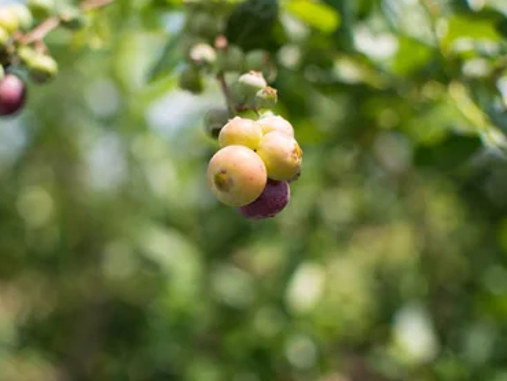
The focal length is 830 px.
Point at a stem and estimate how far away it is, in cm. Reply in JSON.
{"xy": [87, 7], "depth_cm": 23.8}
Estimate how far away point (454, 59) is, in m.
0.246
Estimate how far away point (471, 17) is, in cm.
23.0
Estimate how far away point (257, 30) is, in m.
0.213
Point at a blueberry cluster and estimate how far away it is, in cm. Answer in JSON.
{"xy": [15, 50], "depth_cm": 22.1}
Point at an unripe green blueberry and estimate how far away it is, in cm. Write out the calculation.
Pixel: (237, 175)
Endpoints: (220, 150), (252, 201)
Size in the image = √((252 − 220)² + (201 − 150)²) = 60 px
True size ≈ 1.2 cm
Distance from the camera = focal length × true size ÷ size in the image = 830 × 1.2 ÷ 60 = 16.6 cm
